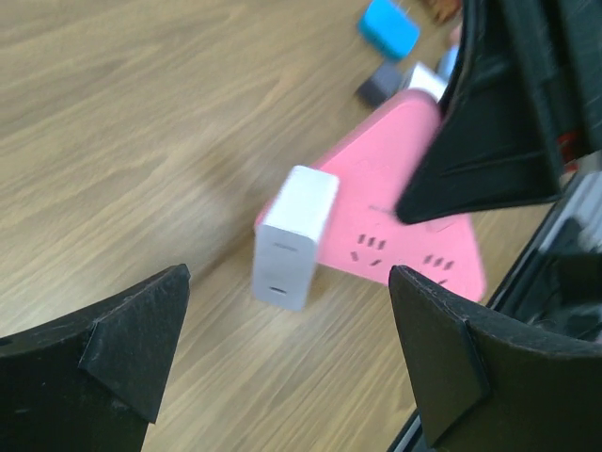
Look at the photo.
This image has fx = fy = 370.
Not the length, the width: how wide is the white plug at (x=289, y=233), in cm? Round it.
3 cm
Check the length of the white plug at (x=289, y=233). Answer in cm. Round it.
8 cm
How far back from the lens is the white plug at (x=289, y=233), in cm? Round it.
16 cm
